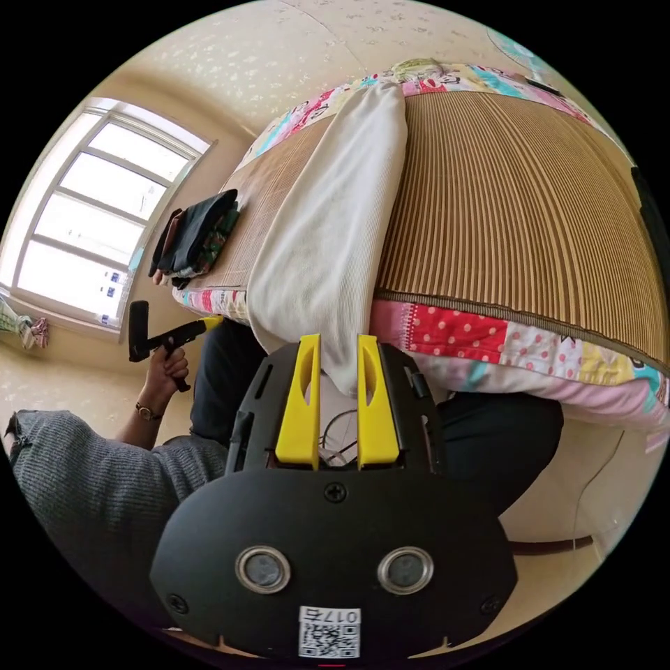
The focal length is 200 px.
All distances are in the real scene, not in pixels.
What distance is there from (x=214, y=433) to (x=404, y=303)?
0.446 metres

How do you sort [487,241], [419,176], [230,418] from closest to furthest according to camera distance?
1. [487,241]
2. [419,176]
3. [230,418]

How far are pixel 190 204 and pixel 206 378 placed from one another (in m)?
1.547

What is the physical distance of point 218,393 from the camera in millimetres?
399

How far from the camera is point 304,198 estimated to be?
33.9 cm

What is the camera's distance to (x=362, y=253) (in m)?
0.222

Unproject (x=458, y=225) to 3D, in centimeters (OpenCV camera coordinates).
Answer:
(15.9, -15.0, 19.8)

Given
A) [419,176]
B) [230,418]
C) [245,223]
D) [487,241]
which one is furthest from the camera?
[245,223]

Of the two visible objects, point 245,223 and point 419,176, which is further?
point 245,223

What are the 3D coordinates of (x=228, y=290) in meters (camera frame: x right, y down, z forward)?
(-0.273, -0.132, 0.450)

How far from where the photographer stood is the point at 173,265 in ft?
1.833

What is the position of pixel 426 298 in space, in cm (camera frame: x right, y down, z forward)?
(10.0, -4.9, 20.2)

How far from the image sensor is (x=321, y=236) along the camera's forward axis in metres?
0.285

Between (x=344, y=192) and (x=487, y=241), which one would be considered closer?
(x=487, y=241)

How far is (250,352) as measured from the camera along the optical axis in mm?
463

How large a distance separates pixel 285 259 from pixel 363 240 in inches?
6.14

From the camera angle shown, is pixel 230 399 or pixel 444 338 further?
pixel 230 399

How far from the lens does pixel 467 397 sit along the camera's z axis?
0.738ft

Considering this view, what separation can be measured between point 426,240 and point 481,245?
2.73 inches

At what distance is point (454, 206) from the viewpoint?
0.668ft

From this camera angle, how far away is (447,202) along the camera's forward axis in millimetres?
209

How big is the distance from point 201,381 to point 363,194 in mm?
518

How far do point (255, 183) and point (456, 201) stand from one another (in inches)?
30.18
